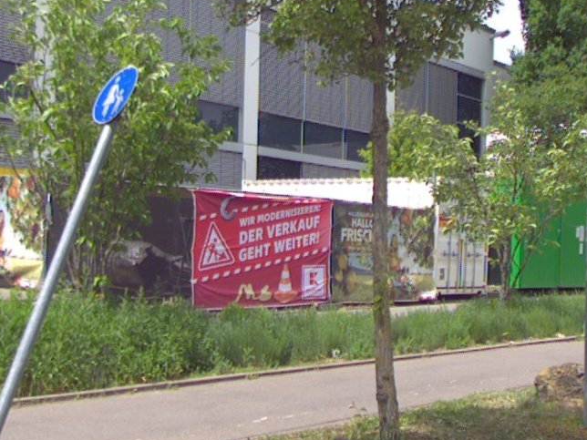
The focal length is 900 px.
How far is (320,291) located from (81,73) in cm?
859

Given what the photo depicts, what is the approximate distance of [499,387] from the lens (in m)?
8.90

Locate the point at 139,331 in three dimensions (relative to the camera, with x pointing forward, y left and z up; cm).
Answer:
(859, 150, -103)

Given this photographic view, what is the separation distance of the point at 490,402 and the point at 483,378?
1435mm

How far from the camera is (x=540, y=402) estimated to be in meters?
8.19

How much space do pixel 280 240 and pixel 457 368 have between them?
7096 mm

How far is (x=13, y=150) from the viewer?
944cm

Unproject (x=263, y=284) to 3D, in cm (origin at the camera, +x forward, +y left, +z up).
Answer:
(1655, 56, -114)

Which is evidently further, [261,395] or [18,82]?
[18,82]

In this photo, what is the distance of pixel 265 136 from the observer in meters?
30.1

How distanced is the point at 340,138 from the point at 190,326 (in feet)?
79.3

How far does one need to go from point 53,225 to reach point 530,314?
25.4 ft

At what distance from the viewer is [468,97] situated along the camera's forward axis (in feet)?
132

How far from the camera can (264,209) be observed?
16563 millimetres

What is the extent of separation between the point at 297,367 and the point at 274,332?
49 cm

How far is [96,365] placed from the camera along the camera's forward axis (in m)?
8.07

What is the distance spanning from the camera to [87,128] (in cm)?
890

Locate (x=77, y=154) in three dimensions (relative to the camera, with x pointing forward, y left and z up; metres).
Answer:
(8.92, 2.17, 0.63)

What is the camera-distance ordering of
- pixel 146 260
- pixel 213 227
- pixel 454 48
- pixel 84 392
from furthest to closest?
pixel 213 227 → pixel 146 260 → pixel 84 392 → pixel 454 48

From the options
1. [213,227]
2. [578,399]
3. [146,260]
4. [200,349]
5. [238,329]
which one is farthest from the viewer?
[213,227]

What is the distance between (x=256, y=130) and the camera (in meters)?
29.5

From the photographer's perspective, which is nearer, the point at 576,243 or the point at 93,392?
the point at 93,392

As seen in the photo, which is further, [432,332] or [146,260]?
[146,260]
